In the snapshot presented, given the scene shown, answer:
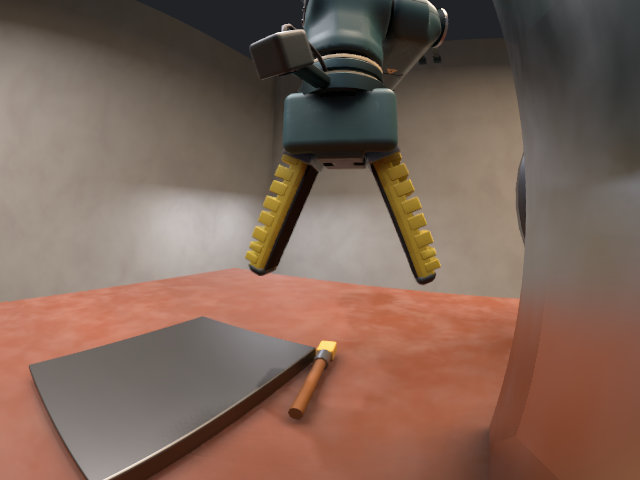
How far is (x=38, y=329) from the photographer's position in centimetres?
22.6

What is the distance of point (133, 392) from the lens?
0.499 ft

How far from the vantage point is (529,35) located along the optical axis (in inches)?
2.99

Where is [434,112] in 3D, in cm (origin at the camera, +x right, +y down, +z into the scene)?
(101.7, -113.2, 226.9)

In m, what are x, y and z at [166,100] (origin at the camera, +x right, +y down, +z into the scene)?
(-1.225, -1.113, 1.906)

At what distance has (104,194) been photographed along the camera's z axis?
1567mm

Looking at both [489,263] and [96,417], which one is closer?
[96,417]

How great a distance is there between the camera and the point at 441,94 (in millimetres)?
2220

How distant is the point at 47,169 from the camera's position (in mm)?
1178

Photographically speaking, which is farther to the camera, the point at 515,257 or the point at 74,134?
the point at 515,257

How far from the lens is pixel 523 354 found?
10.6 cm

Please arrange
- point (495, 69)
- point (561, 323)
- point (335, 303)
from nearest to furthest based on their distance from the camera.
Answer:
1. point (561, 323)
2. point (335, 303)
3. point (495, 69)

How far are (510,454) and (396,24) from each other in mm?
290

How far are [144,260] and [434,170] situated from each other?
96.32 inches

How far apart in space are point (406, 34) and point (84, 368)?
383mm

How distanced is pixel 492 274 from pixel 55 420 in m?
2.57

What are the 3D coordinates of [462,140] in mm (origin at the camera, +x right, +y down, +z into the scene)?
(1216, -849, 2172)

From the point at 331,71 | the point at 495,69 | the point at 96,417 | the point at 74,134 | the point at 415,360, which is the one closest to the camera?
the point at 96,417

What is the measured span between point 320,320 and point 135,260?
77.34 inches

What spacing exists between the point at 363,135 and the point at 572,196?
136 mm

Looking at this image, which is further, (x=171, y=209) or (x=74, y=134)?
(x=171, y=209)

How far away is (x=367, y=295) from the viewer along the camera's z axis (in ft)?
1.70

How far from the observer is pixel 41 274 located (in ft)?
3.87
